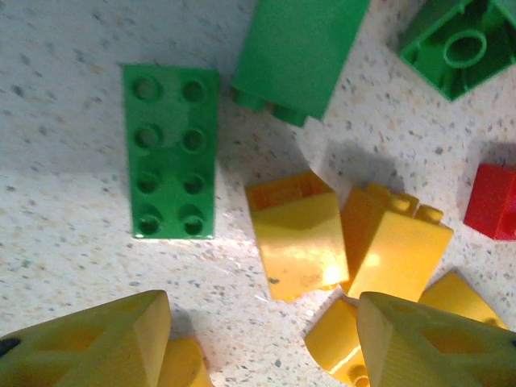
Need the green brick at pixel 171,101's length.
A) 35 millimeters
B) 61 millimeters
Answer: B
Does the green brick at pixel 171,101 measure less than 69 millimeters from side to side?
A) Yes
B) No
Answer: A
Camera distance of the red lego?
A) 141 millimeters
B) 23 millimeters
C) 42 millimeters
D) 77 millimeters
Answer: A
